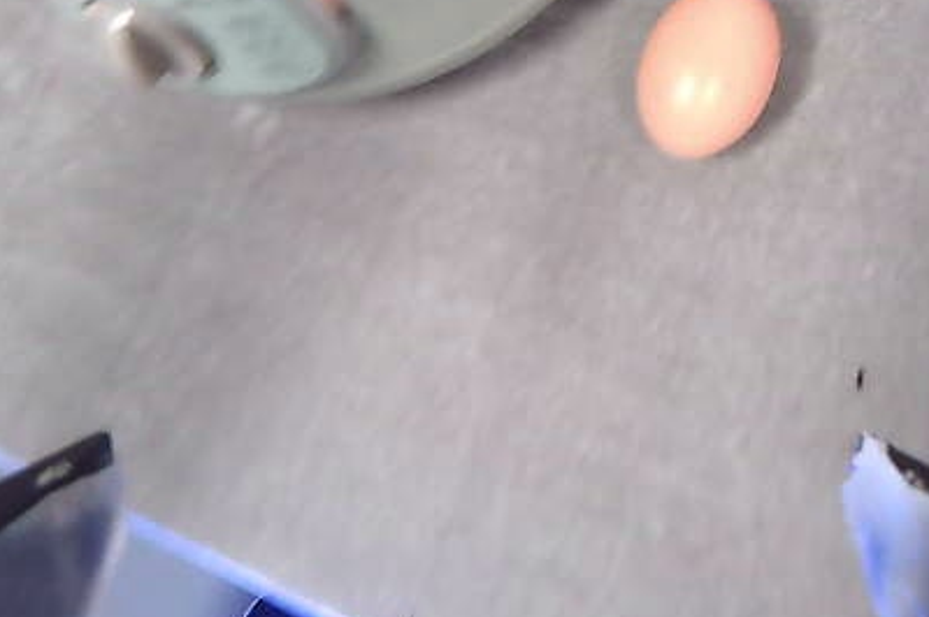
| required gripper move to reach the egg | 69mm right, 15mm up, 207mm forward |
